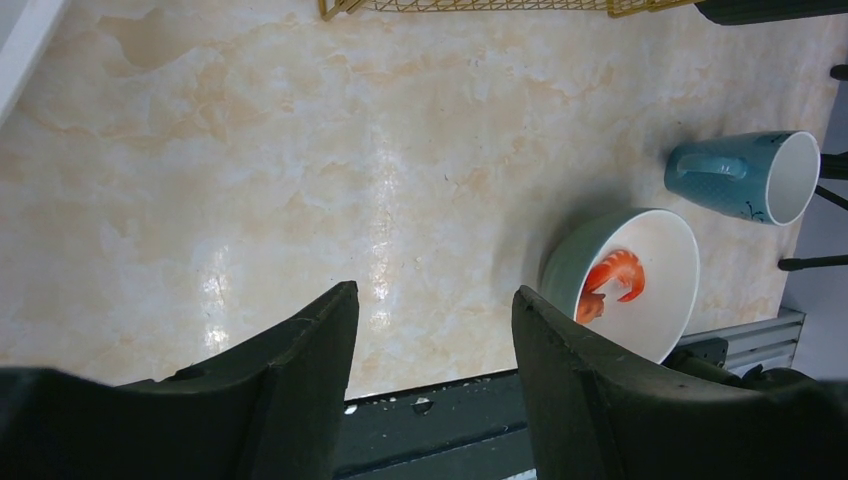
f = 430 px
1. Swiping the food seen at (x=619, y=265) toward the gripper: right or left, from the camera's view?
left
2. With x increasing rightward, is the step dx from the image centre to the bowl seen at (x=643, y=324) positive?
yes
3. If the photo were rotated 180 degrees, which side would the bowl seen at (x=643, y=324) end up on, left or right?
left
